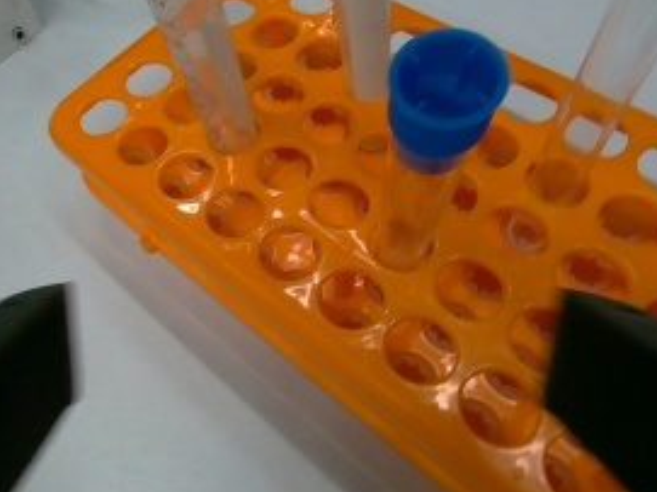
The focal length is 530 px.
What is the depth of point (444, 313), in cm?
13.8
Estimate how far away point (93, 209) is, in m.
0.230
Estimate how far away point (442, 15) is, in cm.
25.6
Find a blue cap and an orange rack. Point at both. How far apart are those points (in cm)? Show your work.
Blue cap: at (449, 66), depth: about 7.5 cm
Orange rack: at (423, 342), depth: about 13.8 cm
Offset across the image: about 5.1 cm
Depth offset = 13.8 - 7.5 = 6.3 cm
Distance = sqrt(offset across the image^2 + depth offset^2) = sqrt(5.1^2 + 6.3^2) = 8.1 cm
